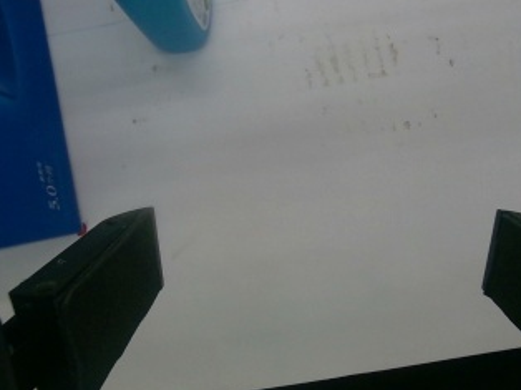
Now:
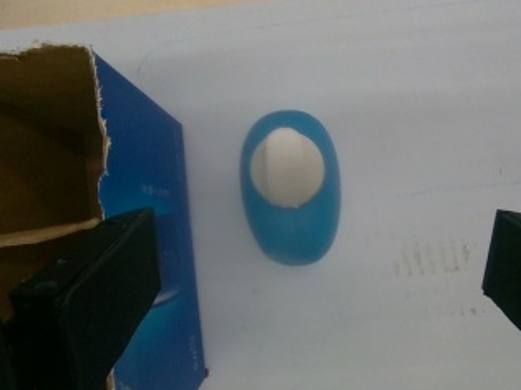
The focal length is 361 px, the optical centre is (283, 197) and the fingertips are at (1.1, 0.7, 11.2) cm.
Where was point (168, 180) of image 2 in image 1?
out of view
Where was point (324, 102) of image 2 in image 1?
out of view
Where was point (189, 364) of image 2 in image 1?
[42, 199]
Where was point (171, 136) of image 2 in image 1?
out of view
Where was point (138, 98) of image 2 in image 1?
out of view
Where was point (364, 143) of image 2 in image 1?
out of view
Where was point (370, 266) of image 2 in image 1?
[277, 78]
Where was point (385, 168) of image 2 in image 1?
out of view
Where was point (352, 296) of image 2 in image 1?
[257, 117]
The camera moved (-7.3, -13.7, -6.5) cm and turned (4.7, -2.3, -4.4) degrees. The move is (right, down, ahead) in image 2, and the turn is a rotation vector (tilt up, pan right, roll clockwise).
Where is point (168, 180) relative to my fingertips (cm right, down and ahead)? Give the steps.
Same point in image 1: out of view, so can't triangulate
Depth: about 29.9 cm
Right of the camera = (x - centre x) * depth / focal length = (168 - 283) * 29.9 / 361 = -9.5 cm
Down from the camera = (y - centre y) * depth / focal length = (180 - 197) * 29.9 / 361 = -1.4 cm
From the fingertips = (right, down, depth) - fingertips = (-9.5, -1.4, 29.9) - (1.1, 0.7, 11.2) = (-10.6, -2.1, 18.7) cm
Between the fingers? no
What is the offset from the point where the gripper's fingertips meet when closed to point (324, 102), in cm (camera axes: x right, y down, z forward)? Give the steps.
Same point in image 1: out of view, so can't triangulate
Depth: about 35.4 cm
Right of the camera = (x - centre x) * depth / focal length = (324 - 283) * 35.4 / 361 = 4.0 cm
Down from the camera = (y - centre y) * depth / focal length = (102 - 197) * 35.4 / 361 = -9.3 cm
From the fingertips = (right, down, depth) - fingertips = (4.0, -9.3, 35.4) - (1.1, 0.7, 11.2) = (2.9, -10.0, 24.2) cm
Between the fingers? no
